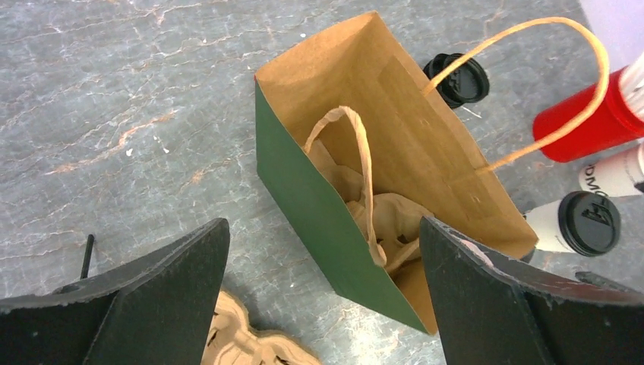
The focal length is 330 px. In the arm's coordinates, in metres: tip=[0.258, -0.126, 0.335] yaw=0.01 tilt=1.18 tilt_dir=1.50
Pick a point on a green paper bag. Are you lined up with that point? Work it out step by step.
Green paper bag: pixel (349, 68)
Going straight down, the gripper lands at: (277, 261)
Offset right in the picture ≈ 0.048 m
Offset up in the picture ≈ 0.168 m
Picture right, in the arm's axes = (cos(yaw), sin(yaw)) = (cos(0.01), sin(0.01)) = (1.000, 0.010)
Picture up, in the arm's axes = (-sin(yaw), cos(yaw)) = (-0.010, 1.000)
Move = offset right * picture right + offset up * picture up = 0.048 * (1.000, 0.010) + 0.168 * (-0.010, 1.000) = (0.046, 0.168) m
Goal = tip + move = (0.258, -0.126) + (0.046, 0.168) = (0.304, 0.042) m
Distance to move = sqrt(0.046^2 + 0.168^2) = 0.174 m
Lined up (within 0.02 m)? 0.174 >= 0.02, so no
